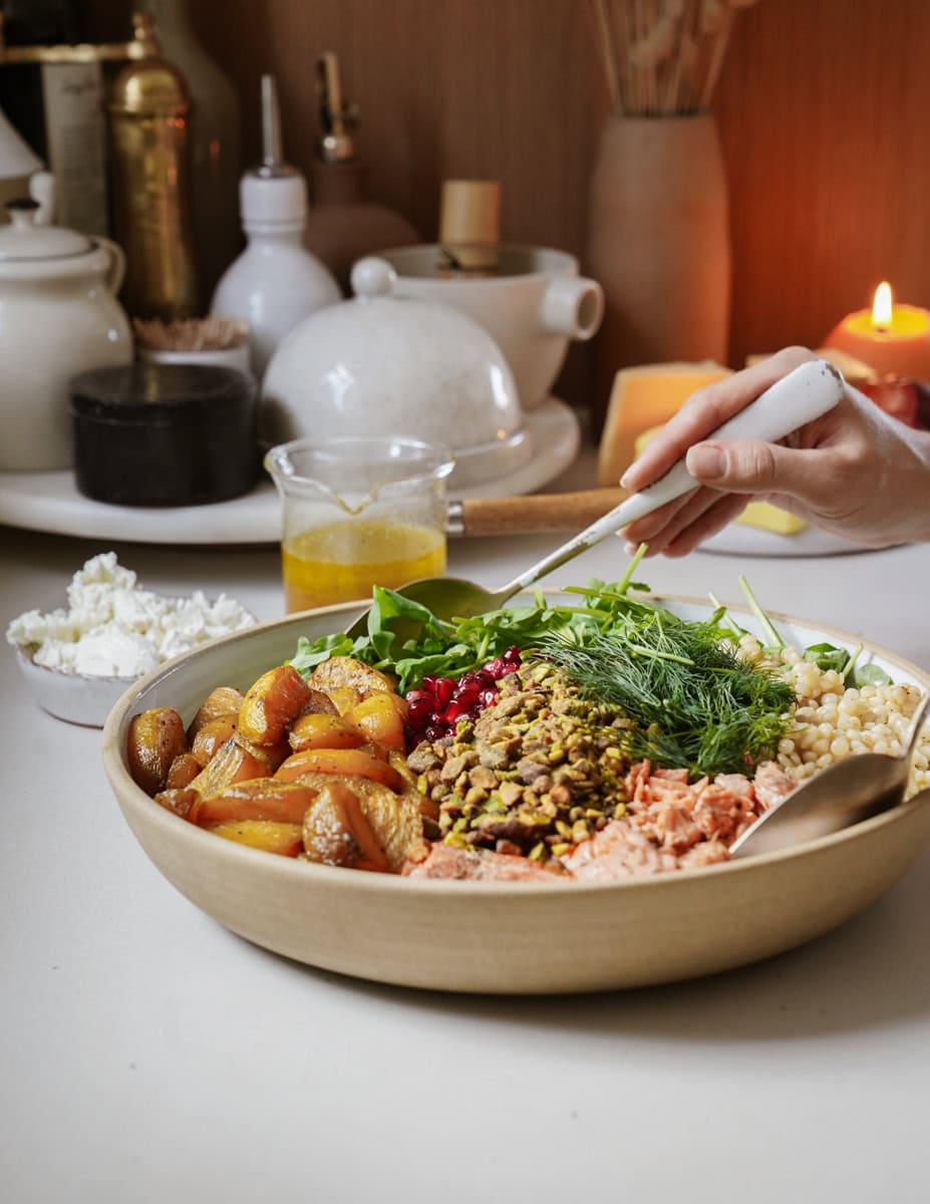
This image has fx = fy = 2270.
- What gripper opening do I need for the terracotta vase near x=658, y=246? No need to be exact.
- 0.1 metres
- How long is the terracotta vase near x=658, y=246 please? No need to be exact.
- 0.2 metres
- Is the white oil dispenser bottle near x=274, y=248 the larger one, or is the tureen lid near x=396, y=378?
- the white oil dispenser bottle
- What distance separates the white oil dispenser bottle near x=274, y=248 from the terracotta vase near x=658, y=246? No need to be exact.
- 0.3 metres
